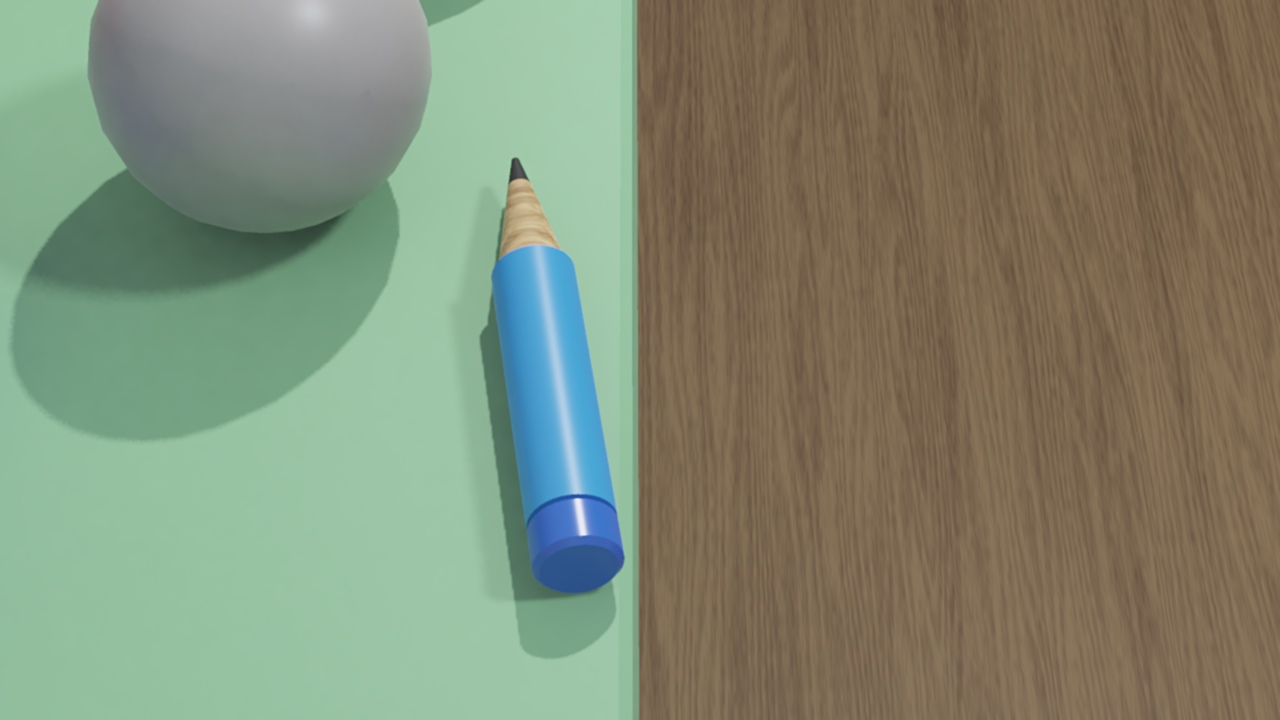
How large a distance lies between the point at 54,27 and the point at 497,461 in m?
0.138

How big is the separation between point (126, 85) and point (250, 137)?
0.87 inches

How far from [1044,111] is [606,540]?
1.006m

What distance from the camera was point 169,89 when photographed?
0.386m

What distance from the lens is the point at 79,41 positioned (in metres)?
0.460

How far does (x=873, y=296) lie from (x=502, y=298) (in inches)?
33.94

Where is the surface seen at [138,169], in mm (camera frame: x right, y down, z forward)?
(-81, -31, 400)

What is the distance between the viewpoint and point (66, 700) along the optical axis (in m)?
0.364

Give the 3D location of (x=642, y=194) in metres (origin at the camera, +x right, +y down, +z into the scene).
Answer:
(0.001, -0.087, 1.302)

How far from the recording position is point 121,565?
0.380 m

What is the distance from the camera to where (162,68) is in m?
0.386

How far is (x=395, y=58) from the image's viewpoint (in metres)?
0.396

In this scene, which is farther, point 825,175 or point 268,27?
point 825,175

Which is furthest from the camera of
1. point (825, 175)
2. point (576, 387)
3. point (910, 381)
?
point (825, 175)

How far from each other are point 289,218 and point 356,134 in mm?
20

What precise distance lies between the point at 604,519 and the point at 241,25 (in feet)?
0.315

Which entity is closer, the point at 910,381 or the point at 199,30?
the point at 199,30

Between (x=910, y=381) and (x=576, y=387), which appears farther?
(x=910, y=381)

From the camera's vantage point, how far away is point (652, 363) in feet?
4.018

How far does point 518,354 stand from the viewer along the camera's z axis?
0.389 m

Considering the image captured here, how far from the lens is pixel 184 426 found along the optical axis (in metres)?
0.398

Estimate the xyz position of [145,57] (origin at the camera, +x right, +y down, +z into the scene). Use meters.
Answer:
(-0.078, -0.047, 0.387)

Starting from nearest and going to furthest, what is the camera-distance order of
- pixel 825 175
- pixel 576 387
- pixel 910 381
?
pixel 576 387, pixel 910 381, pixel 825 175
